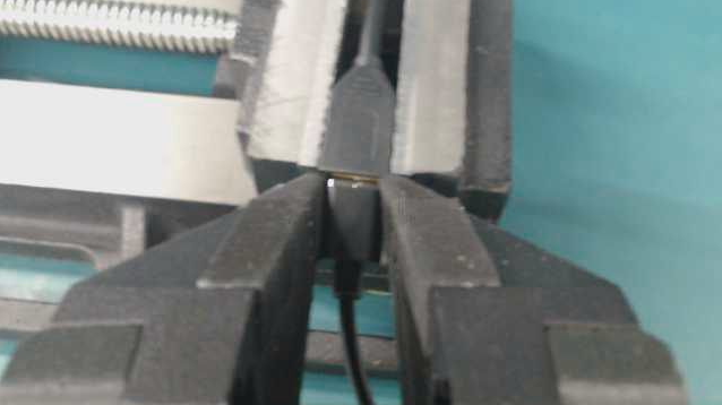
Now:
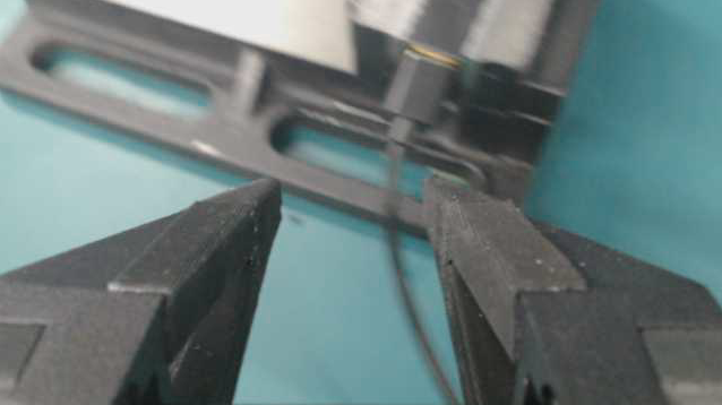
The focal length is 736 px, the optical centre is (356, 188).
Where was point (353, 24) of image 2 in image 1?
[251, 157]
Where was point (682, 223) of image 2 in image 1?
[648, 289]
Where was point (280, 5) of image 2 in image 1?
[152, 142]
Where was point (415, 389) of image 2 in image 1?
out of view
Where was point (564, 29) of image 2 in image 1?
[485, 115]
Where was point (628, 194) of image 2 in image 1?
hidden
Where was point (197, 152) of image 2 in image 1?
hidden
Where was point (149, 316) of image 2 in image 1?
on the gripper
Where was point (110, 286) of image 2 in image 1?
on the gripper
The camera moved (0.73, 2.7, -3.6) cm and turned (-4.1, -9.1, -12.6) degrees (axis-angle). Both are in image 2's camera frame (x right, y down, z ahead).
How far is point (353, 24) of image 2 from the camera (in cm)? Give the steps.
Match in image 1: (251, 157)
Lens distortion: small
With the camera's turn undone = (251, 157) rotated by (4.1, 9.1, 12.6) degrees = (382, 95)
Disparity in y = 95 - 24 = 71 px
Pixels from centre = 95 - 188 = -93 px
Depth = (focal length × move down - pixels from centre × move ahead) / disparity = (736 × 2.7 - (-93) × (-3.6)) / 71 = (1987.2 - 334.8) / 71 = 1652.4 / 71 = 23.3 cm
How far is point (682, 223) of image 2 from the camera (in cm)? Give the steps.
Match in image 1: (648, 289)
Lens distortion: small
With the camera's turn undone = (648, 289) rotated by (4.1, 9.1, 12.6) degrees = (762, 320)
Disparity in y = 320 - 223 = 97 px
Pixels from centre = 320 - 188 = 132 px
Depth = (focal length × move down - pixels from centre × move ahead) / disparity = (736 × 2.7 - 132 × (-3.6)) / 97 = (1987.2 - (-475.2)) / 97 = 2462.4 / 97 = 25.4 cm
